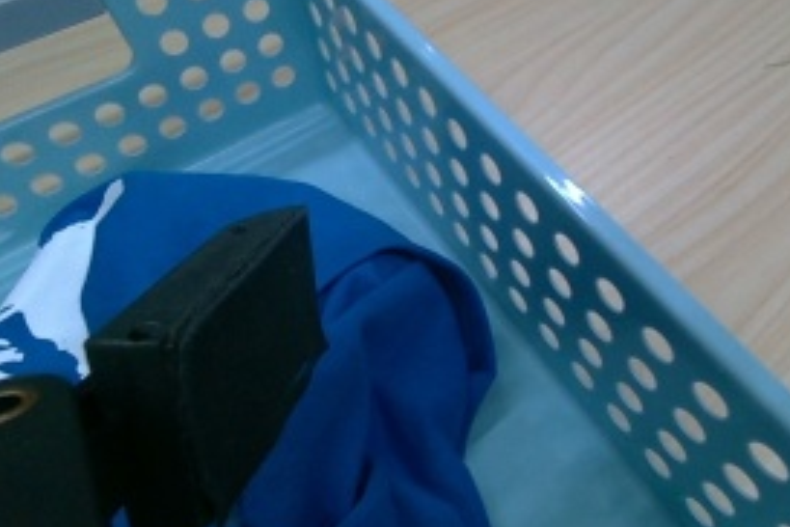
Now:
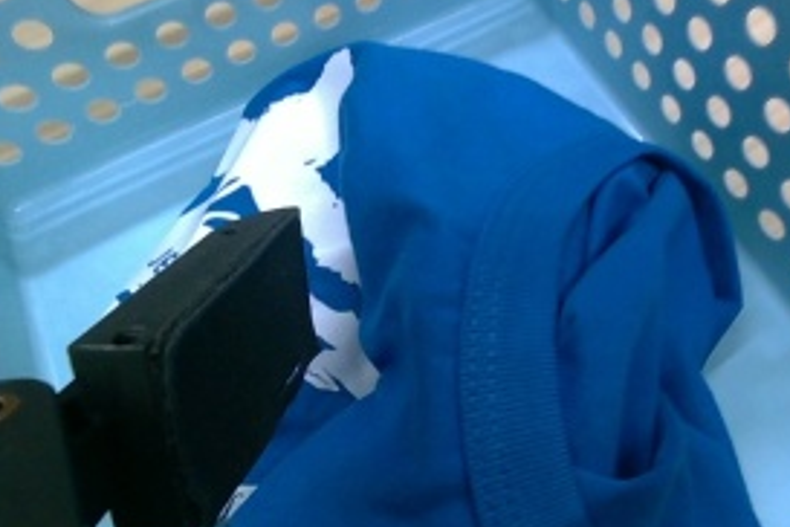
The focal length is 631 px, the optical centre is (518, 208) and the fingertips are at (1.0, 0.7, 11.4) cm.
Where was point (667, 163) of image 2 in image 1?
[414, 254]
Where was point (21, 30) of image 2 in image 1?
out of view
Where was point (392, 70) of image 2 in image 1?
[150, 196]
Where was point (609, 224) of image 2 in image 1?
[336, 313]
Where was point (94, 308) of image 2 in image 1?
out of view
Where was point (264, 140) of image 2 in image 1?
[42, 268]
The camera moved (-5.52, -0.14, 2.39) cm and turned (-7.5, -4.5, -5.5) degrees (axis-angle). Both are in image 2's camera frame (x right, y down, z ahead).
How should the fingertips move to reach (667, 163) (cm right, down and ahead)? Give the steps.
Match in image 1: (414, 254)
Lens distortion: small
With the camera's turn undone = (414, 254) rotated by (7.5, 4.5, 5.5) degrees = (464, 164)
Disparity in x = 464 - 667 = -203 px
Pixels from centre = 464 - 518 = -54 px
Depth = (focal length * move right - pixels from centre * move ahead) / disparity = (631 * (-5.52) - (-54) * 2.39) / (-203) = (-3483.12 - (-129.06)) / (-203) = -3354.06 / (-203) = 16.5 cm
Right of the camera = (x - centre x) * depth / focal length = (667 - 518) * 16.5 / 631 = 3.9 cm
Down from the camera = (y - centre y) * depth / focal length = (163 - 208) * 16.5 / 631 = -1.2 cm
From the fingertips = (right, down, depth) - fingertips = (3.9, -1.2, 16.5) - (1.0, 0.7, 11.4) = (2.9, -1.9, 5.1) cm
Would closing now pinch that exact spot? no
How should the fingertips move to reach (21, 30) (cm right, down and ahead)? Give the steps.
Match in image 1: out of view, so can't triangulate
Estimated depth ~ 16.5 cm
Right of the camera ~ -13.2 cm
Down from the camera ~ -4.7 cm
From the fingertips = (right, down, depth) - fingertips = (-13.2, -4.7, 16.5) - (1.0, 0.7, 11.4) = (-14.2, -5.4, 5.1) cm
Would closing now pinch that exact spot? no
